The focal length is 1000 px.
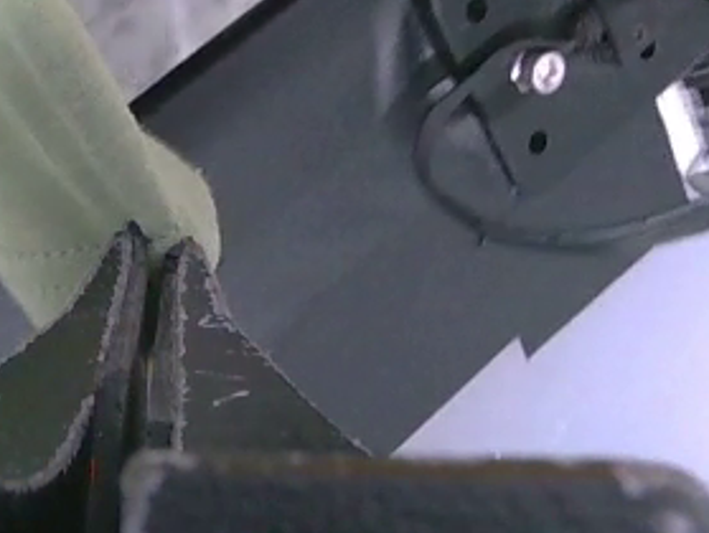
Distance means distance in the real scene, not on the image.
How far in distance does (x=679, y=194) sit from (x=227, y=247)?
5.55 inches

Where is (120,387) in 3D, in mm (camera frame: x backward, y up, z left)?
(-91, -11, 21)

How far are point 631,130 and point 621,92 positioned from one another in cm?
2.0

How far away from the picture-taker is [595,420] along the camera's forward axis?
311 millimetres

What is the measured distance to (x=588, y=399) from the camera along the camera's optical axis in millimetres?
306

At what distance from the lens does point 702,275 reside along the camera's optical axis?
0.316m

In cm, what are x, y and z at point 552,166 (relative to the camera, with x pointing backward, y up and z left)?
(-25.8, 2.6, -4.9)

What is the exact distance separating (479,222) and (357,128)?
0.045 meters

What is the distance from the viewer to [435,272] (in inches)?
10.19

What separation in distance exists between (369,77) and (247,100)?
0.103ft

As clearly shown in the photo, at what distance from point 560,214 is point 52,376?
20.2 cm

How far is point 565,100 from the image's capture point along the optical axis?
0.252 meters

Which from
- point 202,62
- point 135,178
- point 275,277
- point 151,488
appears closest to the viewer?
point 151,488

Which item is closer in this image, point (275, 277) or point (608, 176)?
point (275, 277)

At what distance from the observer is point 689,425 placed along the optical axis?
13.23 inches

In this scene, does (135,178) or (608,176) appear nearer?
(135,178)

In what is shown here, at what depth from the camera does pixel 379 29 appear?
0.228 m

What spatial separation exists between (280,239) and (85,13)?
70 millimetres

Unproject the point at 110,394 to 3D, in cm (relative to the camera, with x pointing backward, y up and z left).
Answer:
(-8.8, -1.1, 2.2)

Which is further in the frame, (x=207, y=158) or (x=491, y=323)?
(x=491, y=323)

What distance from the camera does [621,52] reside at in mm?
253

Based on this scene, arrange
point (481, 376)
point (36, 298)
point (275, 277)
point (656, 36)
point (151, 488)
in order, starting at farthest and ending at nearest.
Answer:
point (481, 376), point (656, 36), point (275, 277), point (36, 298), point (151, 488)

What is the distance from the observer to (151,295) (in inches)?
4.72
